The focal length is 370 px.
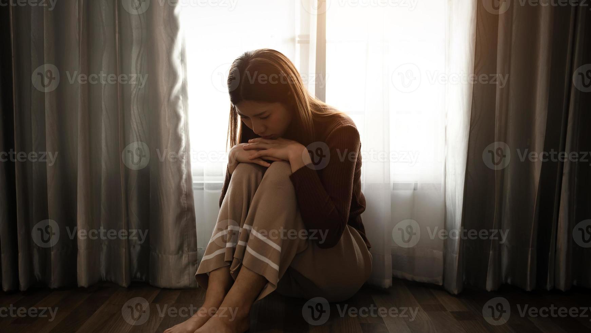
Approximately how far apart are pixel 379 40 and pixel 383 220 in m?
0.76

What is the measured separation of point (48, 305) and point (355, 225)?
1199mm

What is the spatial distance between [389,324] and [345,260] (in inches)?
10.1

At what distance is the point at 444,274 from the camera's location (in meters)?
1.55

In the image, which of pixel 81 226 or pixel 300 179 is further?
pixel 81 226

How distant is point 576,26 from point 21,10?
2.30 m

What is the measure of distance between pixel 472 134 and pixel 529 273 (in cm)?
62

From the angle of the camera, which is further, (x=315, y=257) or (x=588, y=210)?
(x=588, y=210)

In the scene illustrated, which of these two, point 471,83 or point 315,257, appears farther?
point 471,83

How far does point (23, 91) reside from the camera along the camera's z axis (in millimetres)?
1556

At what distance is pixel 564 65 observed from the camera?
5.03 feet

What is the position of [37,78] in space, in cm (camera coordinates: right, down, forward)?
(-109, -37, 155)

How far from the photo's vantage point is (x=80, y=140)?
4.97 feet

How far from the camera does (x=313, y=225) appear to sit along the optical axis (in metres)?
1.15

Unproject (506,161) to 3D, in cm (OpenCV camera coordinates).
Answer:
(88, -2, 153)

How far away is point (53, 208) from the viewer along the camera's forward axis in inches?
60.8

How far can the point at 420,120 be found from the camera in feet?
5.29

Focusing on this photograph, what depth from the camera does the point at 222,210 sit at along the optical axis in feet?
3.85

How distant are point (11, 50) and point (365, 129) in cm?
154

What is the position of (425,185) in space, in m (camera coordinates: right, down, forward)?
(0.58, 0.09, 1.63)

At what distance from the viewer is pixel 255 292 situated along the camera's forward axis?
1.08 metres
